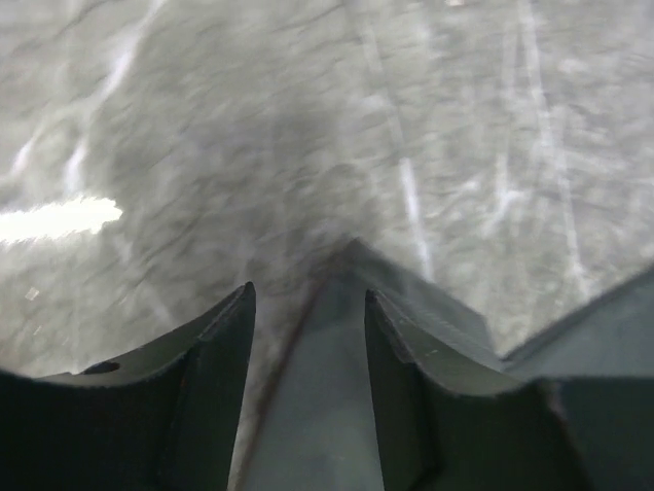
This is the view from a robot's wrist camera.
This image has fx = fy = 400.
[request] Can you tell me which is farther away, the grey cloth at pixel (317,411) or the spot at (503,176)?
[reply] The spot at (503,176).
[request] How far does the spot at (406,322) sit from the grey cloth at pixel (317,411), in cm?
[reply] About 10.5 cm.
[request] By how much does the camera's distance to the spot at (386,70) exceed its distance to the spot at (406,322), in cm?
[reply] About 8.1 cm.
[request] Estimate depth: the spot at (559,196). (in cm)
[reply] About 24.2 cm.
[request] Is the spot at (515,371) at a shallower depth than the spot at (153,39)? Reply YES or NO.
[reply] NO.
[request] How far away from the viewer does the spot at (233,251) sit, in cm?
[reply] About 17.0 cm.
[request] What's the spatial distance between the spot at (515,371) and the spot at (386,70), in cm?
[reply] About 18.9 cm.
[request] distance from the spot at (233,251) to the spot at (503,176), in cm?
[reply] About 15.2 cm.
